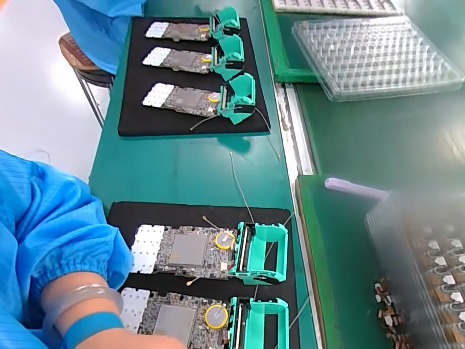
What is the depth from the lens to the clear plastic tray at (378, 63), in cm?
57.7
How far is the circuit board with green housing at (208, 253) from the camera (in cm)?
33.4
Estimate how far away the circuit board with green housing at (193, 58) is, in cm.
52.9
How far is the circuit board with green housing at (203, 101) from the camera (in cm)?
46.0
